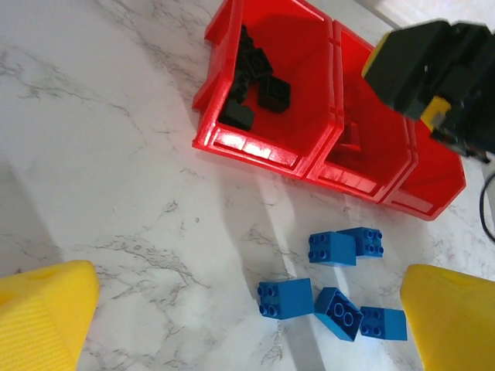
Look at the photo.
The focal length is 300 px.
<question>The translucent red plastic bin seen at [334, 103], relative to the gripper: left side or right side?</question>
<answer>right</answer>
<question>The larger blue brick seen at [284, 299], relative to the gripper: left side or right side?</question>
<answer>right</answer>
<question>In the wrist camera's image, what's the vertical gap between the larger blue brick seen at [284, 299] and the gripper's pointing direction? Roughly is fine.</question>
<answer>6 in down</answer>
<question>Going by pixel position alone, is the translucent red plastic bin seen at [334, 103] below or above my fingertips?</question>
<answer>above</answer>
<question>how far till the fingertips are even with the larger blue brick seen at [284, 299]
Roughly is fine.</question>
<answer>4 in</answer>
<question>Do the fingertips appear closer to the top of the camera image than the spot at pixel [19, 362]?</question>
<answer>yes</answer>
